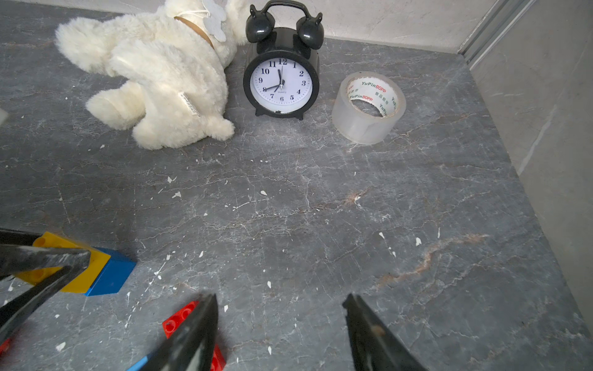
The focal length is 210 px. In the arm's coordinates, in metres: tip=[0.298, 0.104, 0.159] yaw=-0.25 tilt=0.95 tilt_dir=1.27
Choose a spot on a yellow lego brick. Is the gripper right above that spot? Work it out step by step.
Yellow lego brick: at (48, 240)
Spot straight below the gripper: (277, 303)
Offset right in the picture ≈ -0.180 m
Offset up in the picture ≈ 0.039 m
Picture right, in the arm's axes = (cos(yaw), sin(yaw)) = (cos(-0.25), sin(-0.25)) = (0.969, -0.247)
Picture up, in the arm's axes = (-sin(yaw), cos(yaw)) = (0.247, 0.969)
Move = offset right × picture right + offset up × picture up = -0.180 × (0.969, -0.247) + 0.039 × (0.247, 0.969) = (-0.165, 0.082) m
Goal = tip + move = (0.298, 0.104) + (-0.165, 0.082) = (0.133, 0.186) m
Length of the move = √((-0.165)² + 0.082²) = 0.184 m
Lined up (within 0.02 m)? 0.184 ≥ 0.02, so no
